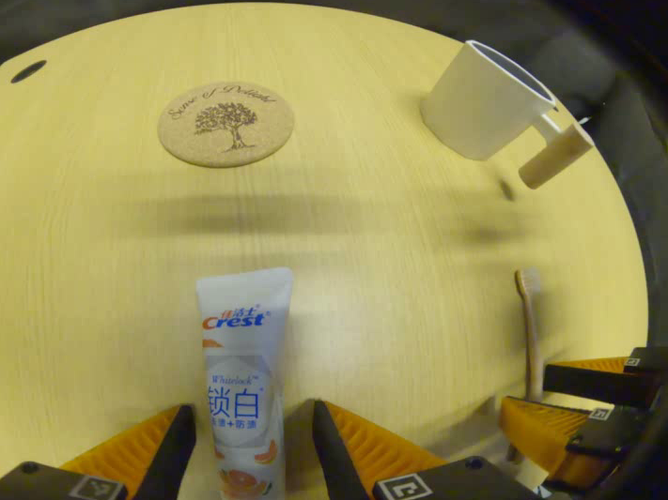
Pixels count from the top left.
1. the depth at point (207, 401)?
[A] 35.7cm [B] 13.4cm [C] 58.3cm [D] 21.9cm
B
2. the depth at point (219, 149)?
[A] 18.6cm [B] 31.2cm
A
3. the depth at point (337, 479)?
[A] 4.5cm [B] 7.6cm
B
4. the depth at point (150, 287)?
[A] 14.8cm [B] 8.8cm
A
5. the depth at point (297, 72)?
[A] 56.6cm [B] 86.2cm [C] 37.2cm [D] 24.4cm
D
